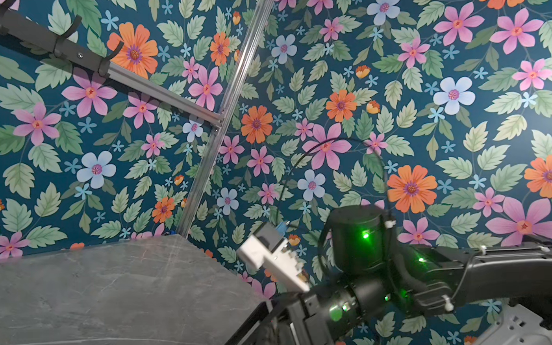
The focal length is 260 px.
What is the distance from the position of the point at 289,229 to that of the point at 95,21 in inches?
25.84

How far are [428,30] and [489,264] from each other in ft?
2.060

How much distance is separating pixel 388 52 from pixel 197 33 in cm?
52.5

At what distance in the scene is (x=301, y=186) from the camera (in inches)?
32.31

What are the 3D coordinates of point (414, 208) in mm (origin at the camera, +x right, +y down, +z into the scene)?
(366, 92, 691)

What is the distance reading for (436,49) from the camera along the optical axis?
0.706m

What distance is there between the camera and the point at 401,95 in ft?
2.392

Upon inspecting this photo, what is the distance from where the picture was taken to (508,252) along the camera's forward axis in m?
0.339

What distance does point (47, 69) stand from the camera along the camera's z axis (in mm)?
493

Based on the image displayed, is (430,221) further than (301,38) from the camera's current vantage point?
No

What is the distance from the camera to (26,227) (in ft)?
1.770

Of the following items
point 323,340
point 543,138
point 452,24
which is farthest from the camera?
point 452,24

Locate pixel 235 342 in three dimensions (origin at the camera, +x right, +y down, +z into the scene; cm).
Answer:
(-4.6, 17.9, 28.7)

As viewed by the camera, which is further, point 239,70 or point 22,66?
point 239,70

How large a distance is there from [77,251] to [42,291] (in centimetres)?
15.3

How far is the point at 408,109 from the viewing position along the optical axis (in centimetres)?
71.8

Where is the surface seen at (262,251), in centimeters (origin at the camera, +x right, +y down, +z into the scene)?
(-1.5, 8.3, 29.0)

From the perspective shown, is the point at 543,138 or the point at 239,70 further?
the point at 239,70

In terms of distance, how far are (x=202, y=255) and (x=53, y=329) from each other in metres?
0.440

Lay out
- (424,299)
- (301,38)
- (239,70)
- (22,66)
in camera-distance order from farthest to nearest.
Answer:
(239,70), (301,38), (22,66), (424,299)

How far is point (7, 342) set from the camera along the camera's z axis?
360 mm

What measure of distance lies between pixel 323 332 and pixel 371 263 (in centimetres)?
8.9

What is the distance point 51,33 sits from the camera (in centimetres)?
44.8
